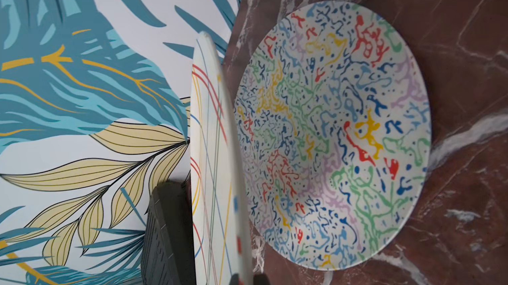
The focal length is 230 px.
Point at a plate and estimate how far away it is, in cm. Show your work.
Pixel: (332, 106)
Edge pixels: (316, 2), (354, 265)
Size in pixels = sqrt((354 - 316)^2 + (265 - 2)^2) = 266 px
Real size: about 20.8 cm
Depth = focal length * real size / size in pixels = 230 * 20.8 / 266 = 18.0 cm
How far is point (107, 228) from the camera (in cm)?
53.3
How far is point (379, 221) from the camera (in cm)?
16.2
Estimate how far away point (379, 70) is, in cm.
15.9
